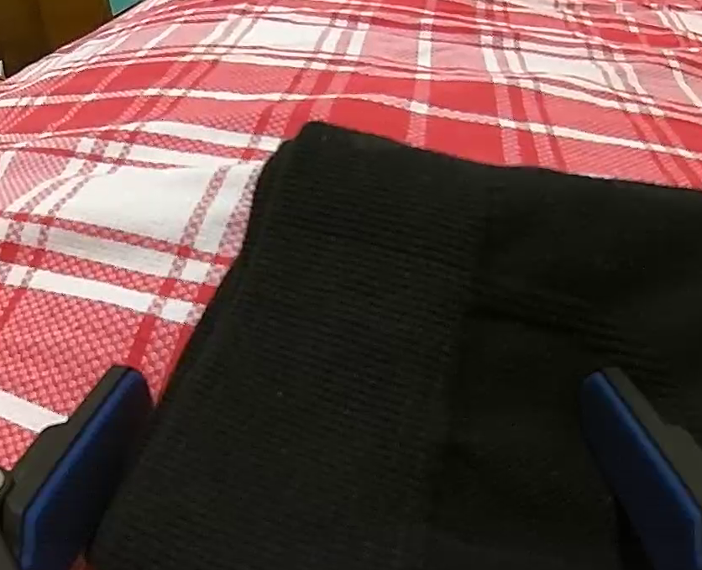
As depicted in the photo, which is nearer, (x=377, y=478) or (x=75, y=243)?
(x=377, y=478)

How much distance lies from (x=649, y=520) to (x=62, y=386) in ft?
0.424

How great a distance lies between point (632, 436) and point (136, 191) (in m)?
0.153

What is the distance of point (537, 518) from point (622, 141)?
174 mm

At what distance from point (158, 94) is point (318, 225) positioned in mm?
146

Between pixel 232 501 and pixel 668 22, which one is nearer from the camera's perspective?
pixel 232 501

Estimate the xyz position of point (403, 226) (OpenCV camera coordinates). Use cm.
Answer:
(1.2, -1.3, 11.6)

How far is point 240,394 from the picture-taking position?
0.315 ft

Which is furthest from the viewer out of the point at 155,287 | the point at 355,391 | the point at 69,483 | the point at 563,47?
the point at 563,47

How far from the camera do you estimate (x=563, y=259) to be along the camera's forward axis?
113 millimetres

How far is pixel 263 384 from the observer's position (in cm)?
9.7

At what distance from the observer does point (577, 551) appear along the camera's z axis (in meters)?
0.083

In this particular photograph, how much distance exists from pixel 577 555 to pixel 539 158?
14.7 centimetres

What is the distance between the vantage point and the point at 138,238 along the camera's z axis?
0.464 ft

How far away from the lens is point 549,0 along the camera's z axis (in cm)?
35.8

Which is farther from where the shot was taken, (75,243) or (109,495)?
(75,243)

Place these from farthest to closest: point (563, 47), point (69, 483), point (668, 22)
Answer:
1. point (668, 22)
2. point (563, 47)
3. point (69, 483)

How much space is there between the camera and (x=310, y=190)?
12.1cm

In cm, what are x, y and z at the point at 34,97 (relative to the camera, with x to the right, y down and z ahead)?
(-17.9, -9.9, 23.4)

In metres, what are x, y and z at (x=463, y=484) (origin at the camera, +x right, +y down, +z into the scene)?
(0.021, 0.039, 0.093)

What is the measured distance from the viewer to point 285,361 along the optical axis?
0.330 ft

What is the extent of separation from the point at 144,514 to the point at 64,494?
15mm

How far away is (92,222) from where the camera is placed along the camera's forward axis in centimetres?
14.4
